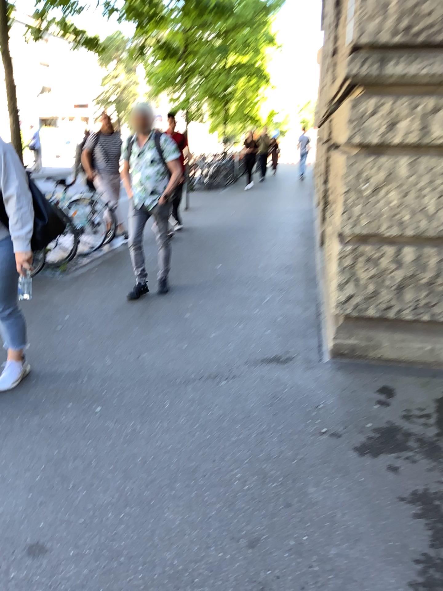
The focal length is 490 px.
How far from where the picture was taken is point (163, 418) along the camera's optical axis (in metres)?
2.47

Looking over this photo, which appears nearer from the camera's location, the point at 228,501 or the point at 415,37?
the point at 228,501

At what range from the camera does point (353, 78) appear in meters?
2.64

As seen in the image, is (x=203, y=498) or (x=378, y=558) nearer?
(x=378, y=558)

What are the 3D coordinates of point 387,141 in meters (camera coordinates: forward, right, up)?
(2.73, 0.92, 0.85)

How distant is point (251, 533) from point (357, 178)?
6.46 ft

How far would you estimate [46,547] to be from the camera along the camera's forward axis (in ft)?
5.60

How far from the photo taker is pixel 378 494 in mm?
1959

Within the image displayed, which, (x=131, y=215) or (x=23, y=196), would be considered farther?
(x=131, y=215)

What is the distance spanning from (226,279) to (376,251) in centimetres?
211

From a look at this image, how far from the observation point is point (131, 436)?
2.32 meters

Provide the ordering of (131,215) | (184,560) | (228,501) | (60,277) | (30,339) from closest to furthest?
(184,560) < (228,501) < (30,339) < (131,215) < (60,277)

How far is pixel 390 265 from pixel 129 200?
7.67 ft

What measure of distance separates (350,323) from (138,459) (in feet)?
5.33

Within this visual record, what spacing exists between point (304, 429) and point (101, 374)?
125 centimetres

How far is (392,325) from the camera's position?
3074 mm

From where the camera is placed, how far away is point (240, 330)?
3.57m

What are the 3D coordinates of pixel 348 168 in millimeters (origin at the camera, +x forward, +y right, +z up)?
(2797, 718, 713)

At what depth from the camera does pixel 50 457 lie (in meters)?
2.18

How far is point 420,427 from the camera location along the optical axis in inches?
94.6

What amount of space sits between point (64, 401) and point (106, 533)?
0.99 metres

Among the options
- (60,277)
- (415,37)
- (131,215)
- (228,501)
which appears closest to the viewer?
(228,501)

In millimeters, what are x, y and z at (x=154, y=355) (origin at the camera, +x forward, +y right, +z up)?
(3150, -435, -396)
